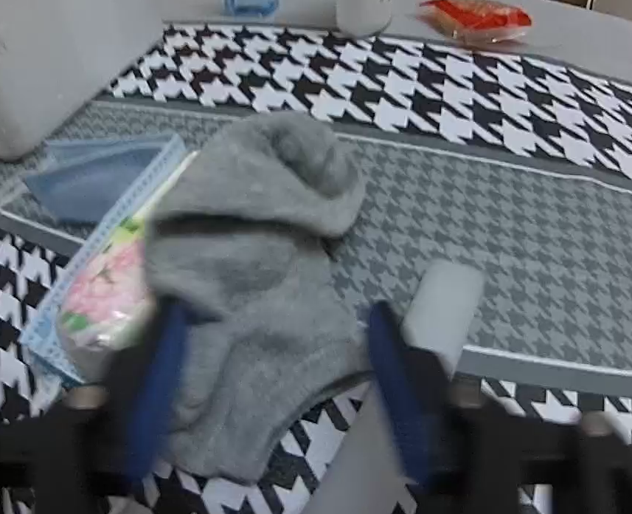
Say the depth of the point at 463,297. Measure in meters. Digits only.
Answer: 0.151
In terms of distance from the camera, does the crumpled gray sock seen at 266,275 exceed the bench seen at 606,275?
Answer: Nope
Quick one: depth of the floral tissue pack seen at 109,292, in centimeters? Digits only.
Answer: 11.6
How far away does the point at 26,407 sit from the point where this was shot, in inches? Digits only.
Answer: 5.4
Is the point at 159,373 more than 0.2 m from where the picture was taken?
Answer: Nope
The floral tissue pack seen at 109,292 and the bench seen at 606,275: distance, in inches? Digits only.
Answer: 7.4
